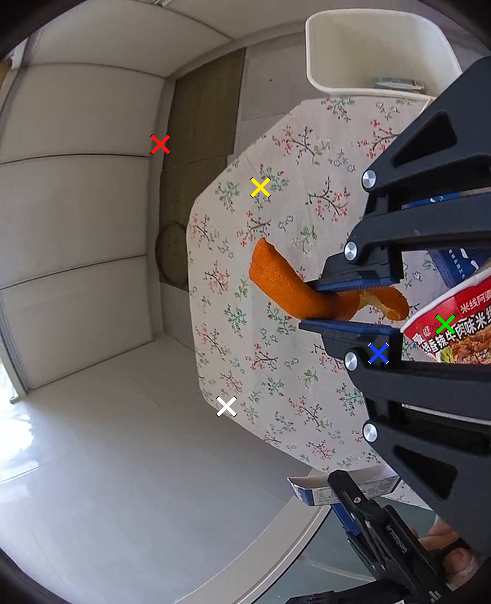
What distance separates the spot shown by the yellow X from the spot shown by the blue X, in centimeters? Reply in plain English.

That's roughly 30.2 centimetres.

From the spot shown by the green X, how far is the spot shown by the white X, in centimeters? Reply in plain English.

Roughly 46.0 centimetres in a straight line.

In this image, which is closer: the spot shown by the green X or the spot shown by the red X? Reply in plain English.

It's the spot shown by the green X.

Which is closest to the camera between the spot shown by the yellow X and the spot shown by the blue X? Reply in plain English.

Should be the spot shown by the blue X.

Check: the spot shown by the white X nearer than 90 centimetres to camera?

Yes

